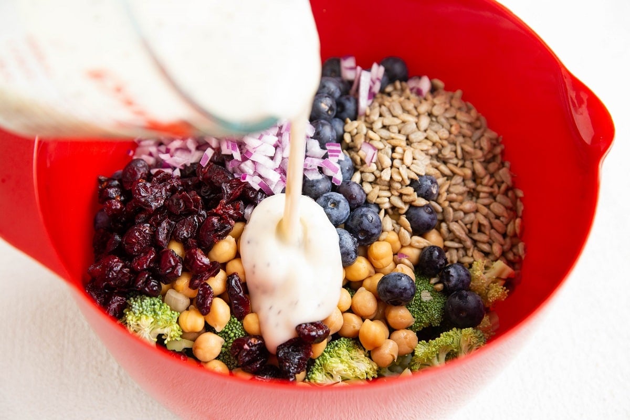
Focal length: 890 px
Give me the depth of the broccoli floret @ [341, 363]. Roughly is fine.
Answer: I'd estimate 32 cm.
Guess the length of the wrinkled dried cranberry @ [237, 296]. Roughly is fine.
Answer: close to 2 cm
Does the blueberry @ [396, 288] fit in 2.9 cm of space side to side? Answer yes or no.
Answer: yes
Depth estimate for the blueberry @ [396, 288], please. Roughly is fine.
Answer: Somewhere near 33 cm.
